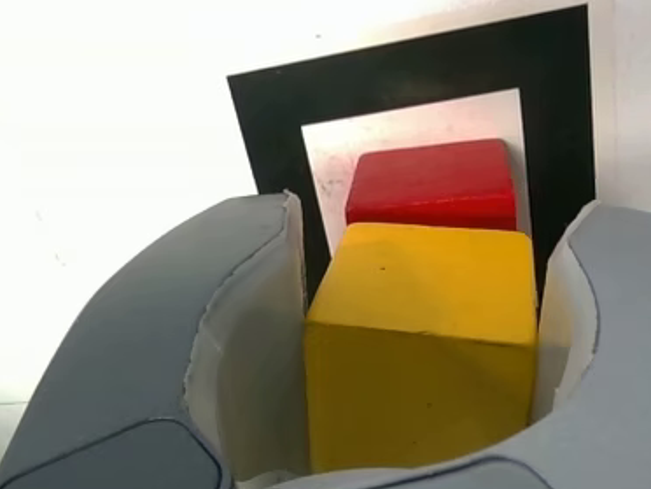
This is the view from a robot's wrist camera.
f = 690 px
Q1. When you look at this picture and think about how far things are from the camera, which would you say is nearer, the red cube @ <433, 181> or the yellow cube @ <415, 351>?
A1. The yellow cube

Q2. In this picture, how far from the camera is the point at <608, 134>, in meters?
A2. Roughly 0.189m

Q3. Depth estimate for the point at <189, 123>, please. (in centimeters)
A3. Roughly 20.5cm

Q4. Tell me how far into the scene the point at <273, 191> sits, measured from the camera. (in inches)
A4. Roughly 8.3in

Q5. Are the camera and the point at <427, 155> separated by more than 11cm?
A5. Yes

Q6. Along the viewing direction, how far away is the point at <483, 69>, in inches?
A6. Roughly 7.3in

